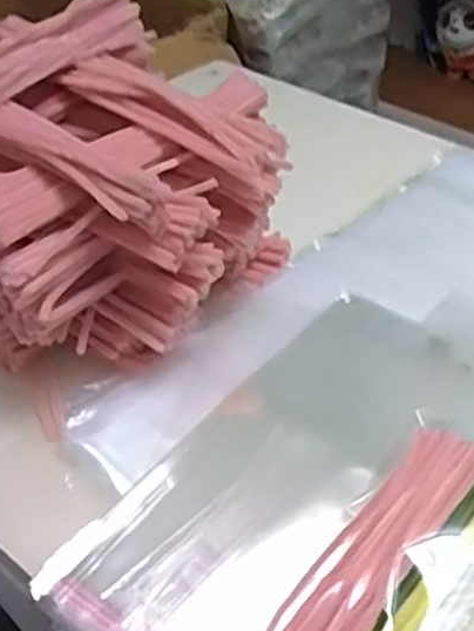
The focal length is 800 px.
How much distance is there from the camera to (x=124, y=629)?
484 millimetres

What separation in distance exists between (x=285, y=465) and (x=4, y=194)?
28.7 cm

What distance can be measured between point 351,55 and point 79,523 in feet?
5.207

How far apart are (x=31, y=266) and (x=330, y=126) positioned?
0.762 meters

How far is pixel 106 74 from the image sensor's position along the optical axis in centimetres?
73.6

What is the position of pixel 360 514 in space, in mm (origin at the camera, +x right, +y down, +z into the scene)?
(84, 136, 542)

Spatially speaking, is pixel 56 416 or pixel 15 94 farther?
pixel 15 94

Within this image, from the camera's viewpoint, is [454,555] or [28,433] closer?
[454,555]

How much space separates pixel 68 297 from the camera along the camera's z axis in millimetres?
588

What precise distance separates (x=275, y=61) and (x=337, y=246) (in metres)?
1.058

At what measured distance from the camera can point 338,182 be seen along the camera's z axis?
4.067ft

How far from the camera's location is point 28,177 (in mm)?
607

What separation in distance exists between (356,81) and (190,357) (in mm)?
1490

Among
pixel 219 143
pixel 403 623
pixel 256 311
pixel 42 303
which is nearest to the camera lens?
pixel 403 623

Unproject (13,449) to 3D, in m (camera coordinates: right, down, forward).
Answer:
(-0.171, 0.102, 0.594)

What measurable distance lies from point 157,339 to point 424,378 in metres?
0.225

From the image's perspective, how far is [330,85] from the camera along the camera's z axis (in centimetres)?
193.3

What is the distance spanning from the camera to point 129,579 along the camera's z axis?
0.506m

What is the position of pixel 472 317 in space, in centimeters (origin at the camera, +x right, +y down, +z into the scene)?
(20.7, 0.3, 73.2)

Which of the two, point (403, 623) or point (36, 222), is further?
point (36, 222)

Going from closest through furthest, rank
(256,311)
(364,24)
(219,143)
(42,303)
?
(42,303)
(219,143)
(256,311)
(364,24)

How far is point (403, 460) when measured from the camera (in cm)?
56.6

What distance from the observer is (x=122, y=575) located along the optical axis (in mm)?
511
